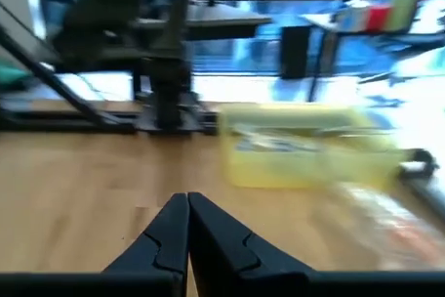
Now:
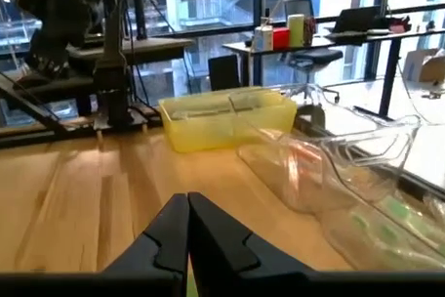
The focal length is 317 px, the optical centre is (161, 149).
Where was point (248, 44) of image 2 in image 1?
[333, 19]
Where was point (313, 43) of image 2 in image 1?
[416, 28]
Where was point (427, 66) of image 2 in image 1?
out of view
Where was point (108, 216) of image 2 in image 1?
hidden
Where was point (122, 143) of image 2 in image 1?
[166, 151]
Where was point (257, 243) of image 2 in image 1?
on the gripper
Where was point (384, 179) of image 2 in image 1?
out of view
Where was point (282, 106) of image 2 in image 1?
[382, 155]
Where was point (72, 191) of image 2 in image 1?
[97, 222]
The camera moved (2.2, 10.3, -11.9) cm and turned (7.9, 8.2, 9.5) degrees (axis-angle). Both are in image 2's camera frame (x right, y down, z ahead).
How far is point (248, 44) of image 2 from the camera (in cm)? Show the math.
Match in image 1: (333, 19)
Lens distortion: small
Corrected for the turn = (333, 19) rotated by (-7.9, -8.2, -9.5) degrees = (254, 53)
Parallax in y = 53 − 44 = 9 px, too small to triangulate
Depth ≈ 256.4 cm
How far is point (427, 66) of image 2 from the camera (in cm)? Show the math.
Match in image 1: out of view, so can't triangulate
Depth ≈ 355.4 cm
